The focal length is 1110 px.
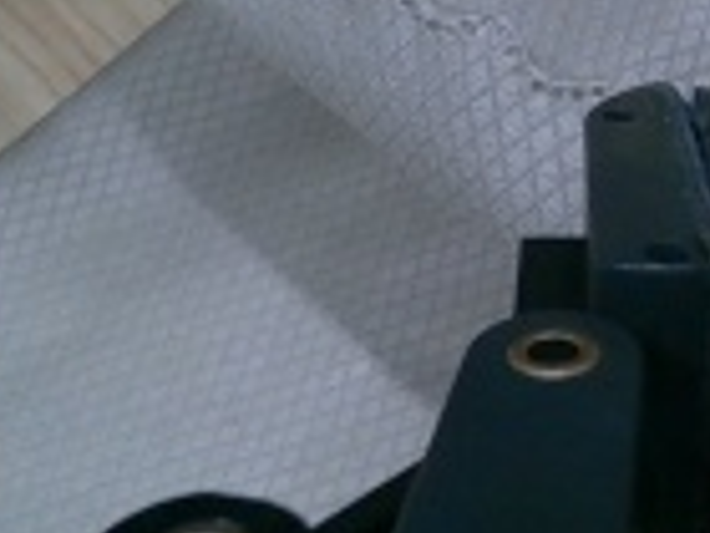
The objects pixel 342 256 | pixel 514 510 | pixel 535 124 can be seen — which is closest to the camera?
pixel 514 510

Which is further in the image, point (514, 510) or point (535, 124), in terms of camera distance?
point (535, 124)

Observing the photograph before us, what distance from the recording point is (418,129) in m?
0.120

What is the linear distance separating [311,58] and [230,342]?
0.169 feet

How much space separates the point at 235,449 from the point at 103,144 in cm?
6.2

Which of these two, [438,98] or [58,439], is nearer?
[438,98]

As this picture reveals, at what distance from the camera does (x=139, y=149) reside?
19.2cm

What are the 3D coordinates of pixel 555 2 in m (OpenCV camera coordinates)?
(0.024, -0.033, 0.132)

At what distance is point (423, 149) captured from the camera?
120mm

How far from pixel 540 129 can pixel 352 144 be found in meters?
0.070

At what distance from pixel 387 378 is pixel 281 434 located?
1.6 centimetres

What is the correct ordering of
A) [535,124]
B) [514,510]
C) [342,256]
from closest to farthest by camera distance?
1. [514,510]
2. [535,124]
3. [342,256]

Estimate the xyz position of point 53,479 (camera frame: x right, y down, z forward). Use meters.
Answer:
(-0.041, 0.029, 0.170)

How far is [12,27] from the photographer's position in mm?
215

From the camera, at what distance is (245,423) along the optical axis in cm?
16.3

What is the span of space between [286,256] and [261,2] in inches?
1.72

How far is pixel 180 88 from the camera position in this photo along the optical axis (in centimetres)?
19.4

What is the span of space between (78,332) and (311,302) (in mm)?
37

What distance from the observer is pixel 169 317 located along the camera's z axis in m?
0.176

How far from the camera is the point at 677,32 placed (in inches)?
5.09

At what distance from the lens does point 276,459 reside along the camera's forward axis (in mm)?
154

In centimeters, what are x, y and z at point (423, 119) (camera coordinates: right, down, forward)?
(0.7, -1.6, 11.9)
